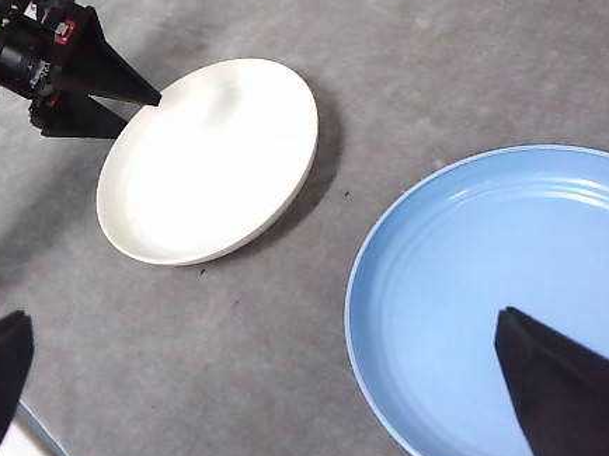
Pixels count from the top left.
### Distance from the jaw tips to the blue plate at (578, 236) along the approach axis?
Still 21.7 centimeters.

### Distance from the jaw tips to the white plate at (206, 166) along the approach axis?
Still 38.7 centimeters.

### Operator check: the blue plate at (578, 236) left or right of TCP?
Pretty sure it's right.

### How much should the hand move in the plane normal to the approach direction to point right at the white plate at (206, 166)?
Go 4.7 centimeters left and 10.8 centimeters down.

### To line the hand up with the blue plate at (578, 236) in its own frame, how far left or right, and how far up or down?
You'd move 17.7 centimeters right and 8.8 centimeters down.

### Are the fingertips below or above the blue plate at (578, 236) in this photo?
In the photo, the fingertips are below the blue plate at (578, 236).

